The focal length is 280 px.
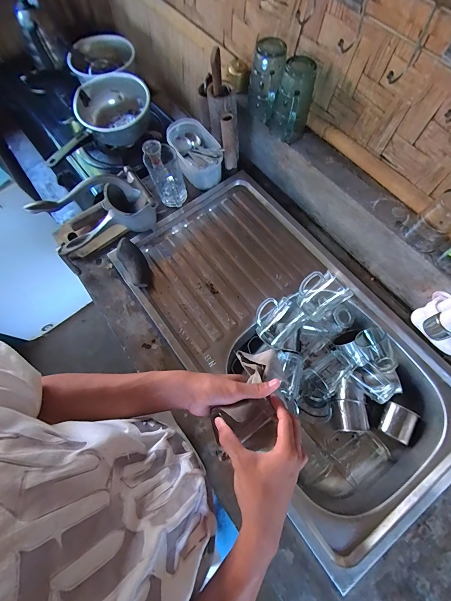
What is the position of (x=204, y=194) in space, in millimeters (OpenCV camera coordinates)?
(-53, -266, 711)

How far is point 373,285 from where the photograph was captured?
618 millimetres

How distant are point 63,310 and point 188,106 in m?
1.136

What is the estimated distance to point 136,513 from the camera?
285mm

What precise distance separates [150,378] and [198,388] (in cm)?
7.0

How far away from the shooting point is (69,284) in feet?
4.450

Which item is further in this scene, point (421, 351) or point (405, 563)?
point (421, 351)

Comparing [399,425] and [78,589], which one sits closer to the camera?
[78,589]

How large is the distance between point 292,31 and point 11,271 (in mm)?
1218

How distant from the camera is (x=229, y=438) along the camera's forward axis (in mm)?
362

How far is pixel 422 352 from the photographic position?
55.5 centimetres

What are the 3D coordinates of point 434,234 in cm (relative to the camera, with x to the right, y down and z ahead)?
(35.8, -11.3, 48.6)

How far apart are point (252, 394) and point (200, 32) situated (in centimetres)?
85.1

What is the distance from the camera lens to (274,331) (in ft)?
2.101

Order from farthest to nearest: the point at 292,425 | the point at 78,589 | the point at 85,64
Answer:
1. the point at 85,64
2. the point at 292,425
3. the point at 78,589

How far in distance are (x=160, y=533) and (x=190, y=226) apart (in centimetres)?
58.7

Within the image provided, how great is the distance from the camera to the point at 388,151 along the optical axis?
1.738ft

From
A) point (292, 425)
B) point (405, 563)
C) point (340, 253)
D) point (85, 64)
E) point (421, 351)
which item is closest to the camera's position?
point (292, 425)

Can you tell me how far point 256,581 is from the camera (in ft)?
0.989

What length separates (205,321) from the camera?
1.986 feet

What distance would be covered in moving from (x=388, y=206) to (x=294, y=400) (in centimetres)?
42.4

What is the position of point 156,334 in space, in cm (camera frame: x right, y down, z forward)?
(-14.4, 7.2, 59.5)

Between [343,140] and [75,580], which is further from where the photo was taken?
[343,140]
